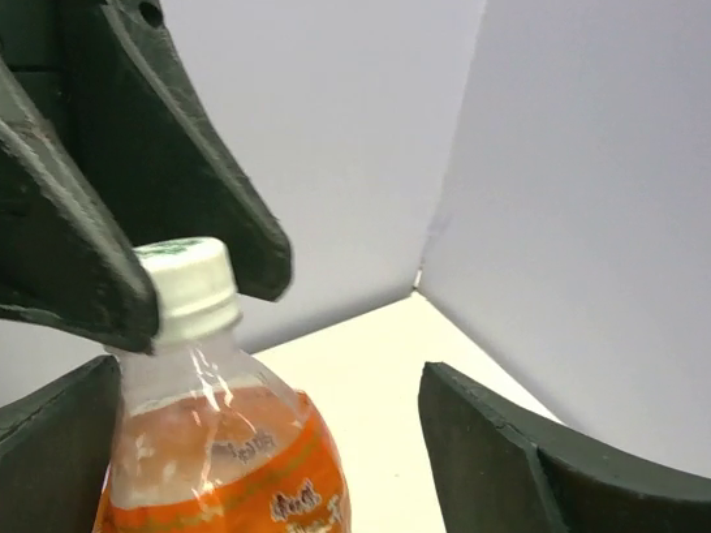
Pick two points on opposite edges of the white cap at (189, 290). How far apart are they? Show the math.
True span: about 1.9 cm
Endpoints: (180, 239), (199, 337)
Apparent span = sqrt((199 - 180)^2 + (337 - 239)^2) = 100 px
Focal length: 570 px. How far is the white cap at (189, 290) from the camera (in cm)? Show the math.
Depth = focal length * true span / apparent span = 570 * 1.9 / 100 = 10.8 cm
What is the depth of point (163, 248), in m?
0.110
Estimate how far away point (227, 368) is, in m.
0.112
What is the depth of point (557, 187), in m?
0.745
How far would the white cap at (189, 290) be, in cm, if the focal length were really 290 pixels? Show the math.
Depth = focal length * true span / apparent span = 290 * 1.9 / 100 = 5.5 cm
